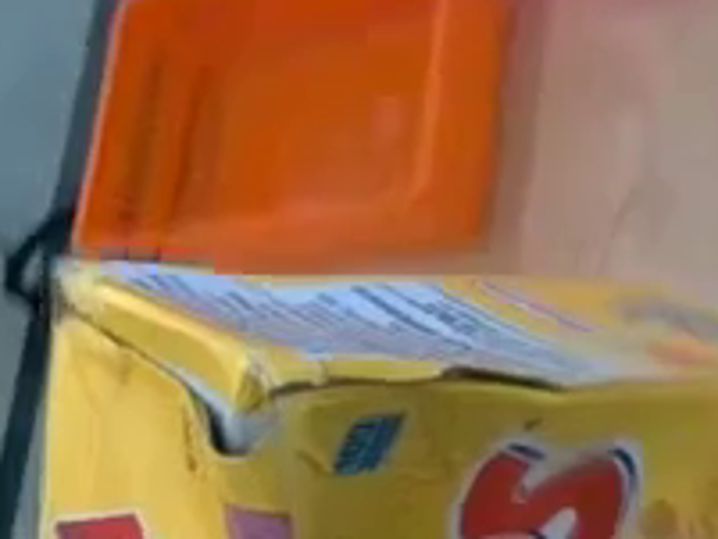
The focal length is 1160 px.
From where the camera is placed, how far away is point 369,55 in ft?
1.493

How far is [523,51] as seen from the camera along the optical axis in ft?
1.372

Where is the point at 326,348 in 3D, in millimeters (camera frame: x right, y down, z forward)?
(-3, 7, 108)

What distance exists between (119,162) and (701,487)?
13.84 inches

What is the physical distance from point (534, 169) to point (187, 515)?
30.4 cm

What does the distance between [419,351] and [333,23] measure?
34.9cm

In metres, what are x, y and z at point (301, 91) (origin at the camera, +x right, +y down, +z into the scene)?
(-0.025, -0.069, 0.469)

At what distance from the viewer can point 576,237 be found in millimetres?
381

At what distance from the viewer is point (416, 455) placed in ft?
0.350

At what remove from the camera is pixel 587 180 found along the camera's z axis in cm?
38.6

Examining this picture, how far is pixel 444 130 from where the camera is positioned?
370 mm

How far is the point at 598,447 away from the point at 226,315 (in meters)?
0.039

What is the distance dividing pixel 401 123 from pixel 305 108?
4.7cm

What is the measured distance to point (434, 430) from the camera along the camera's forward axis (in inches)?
4.23

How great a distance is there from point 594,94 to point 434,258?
72mm

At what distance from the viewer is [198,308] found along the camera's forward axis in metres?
0.113

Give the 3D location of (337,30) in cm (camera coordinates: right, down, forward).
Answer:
(-1.0, -8.8, 45.1)

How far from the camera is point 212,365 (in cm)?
10.3

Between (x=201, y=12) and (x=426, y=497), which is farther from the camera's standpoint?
(x=201, y=12)
